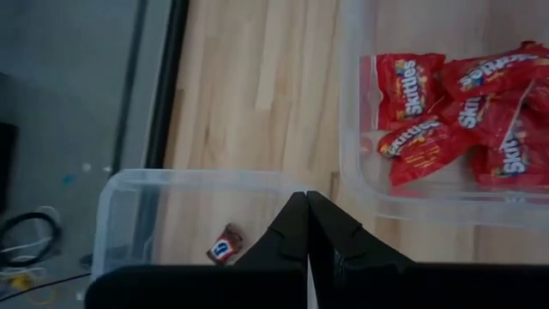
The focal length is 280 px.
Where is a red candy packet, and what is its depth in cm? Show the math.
Position in the image: (410, 88)
Opposite edges: (410, 53), (410, 118)
Size in pixels = 118 - 53 = 65 px
Actual size ≈ 6.8 cm
Depth = focal length × actual size / size in pixels = 280 × 6.8 / 65 = 29.3 cm
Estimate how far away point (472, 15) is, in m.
0.29
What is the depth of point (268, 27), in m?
0.37
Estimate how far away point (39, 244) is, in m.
1.62
